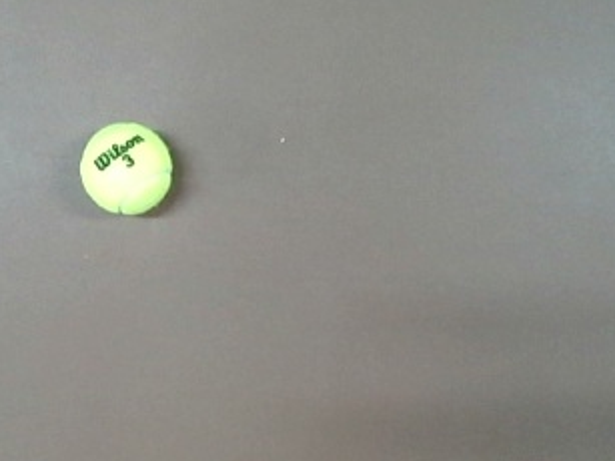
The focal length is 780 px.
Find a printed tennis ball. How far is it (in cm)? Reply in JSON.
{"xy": [125, 165], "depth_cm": 56.9}
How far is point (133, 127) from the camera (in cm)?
58.0
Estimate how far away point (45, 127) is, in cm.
62.4
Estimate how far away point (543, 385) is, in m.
0.642
